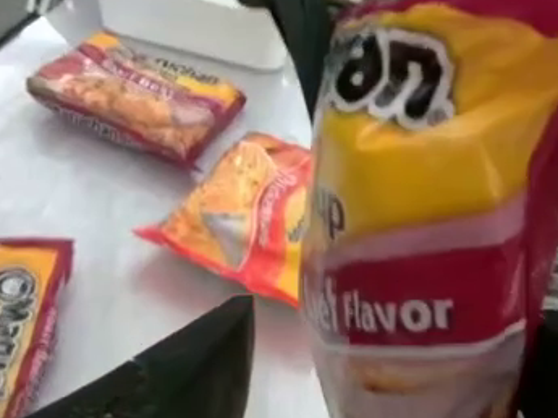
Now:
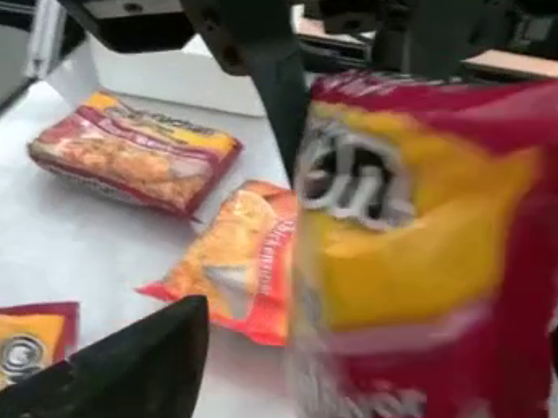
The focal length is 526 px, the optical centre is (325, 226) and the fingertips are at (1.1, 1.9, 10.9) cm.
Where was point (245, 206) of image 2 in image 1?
[246, 157]
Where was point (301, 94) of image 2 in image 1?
[324, 22]
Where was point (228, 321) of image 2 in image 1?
[223, 269]
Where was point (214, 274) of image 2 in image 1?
[213, 222]
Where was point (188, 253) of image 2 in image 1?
[187, 200]
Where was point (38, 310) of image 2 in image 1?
[32, 243]
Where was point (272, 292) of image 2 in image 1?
[269, 244]
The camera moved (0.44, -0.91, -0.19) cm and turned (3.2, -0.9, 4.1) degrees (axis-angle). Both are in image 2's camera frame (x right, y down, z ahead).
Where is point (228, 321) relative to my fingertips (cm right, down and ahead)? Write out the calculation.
Same point in image 1: (223, 269)
Lens distortion: small
Corrected for the turn = (223, 269) rotated by (-3.2, 0.9, -4.1) degrees = (235, 305)
Shift in y = 305 − 321 = -16 px
Pixels from centre = 305 − 226 = 79 px
Depth = (focal length × move down − pixels from centre × move ahead) ÷ shift = (526 × (-0.91) − 79 × (-0.19)) ÷ (-16) = (-478.66 − (-15.01)) ÷ (-16) = -463.65 ÷ (-16) = 29.0 cm
Right of the camera = (x − centre x) × depth ÷ focal length = (228 − 325) × 29.0 ÷ 526 = -5.3 cm
Down from the camera = (y − centre y) × depth ÷ focal length = (321 − 226) × 29.0 ÷ 526 = 5.2 cm
From the fingertips = (right, down, depth) − fingertips = (-5.3, 5.2, 29.0) − (1.1, 1.9, 10.9) = (-6.4, 3.3, 18.1) cm
Would the fingertips close on that exact spot? no
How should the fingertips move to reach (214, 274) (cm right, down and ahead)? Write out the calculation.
Same point in image 1: (213, 222)
Lens distortion: small
Corrected for the turn = (213, 222) rotated by (-3.2, 0.9, -4.1) degrees = (222, 259)
Shift in y = 259 − 274 = -15 px
Pixels from centre = 259 − 226 = 33 px
Depth = (focal length × move down − pixels from centre × move ahead) ÷ shift = (526 × (-0.91) − 33 × (-0.19)) ÷ (-15) = (-478.66 − (-6.27)) ÷ (-15) = -472.39 ÷ (-15) = 31.5 cm
Right of the camera = (x − centre x) × depth ÷ focal length = (214 − 325) × 31.5 ÷ 526 = -6.6 cm
Down from the camera = (y − centre y) × depth ÷ focal length = (274 − 226) × 31.5 ÷ 526 = 2.9 cm
From the fingertips = (right, down, depth) − fingertips = (-6.6, 2.9, 31.5) − (1.1, 1.9, 10.9) = (-7.7, 1.0, 20.6) cm
Would the fingertips close on that exact spot? no
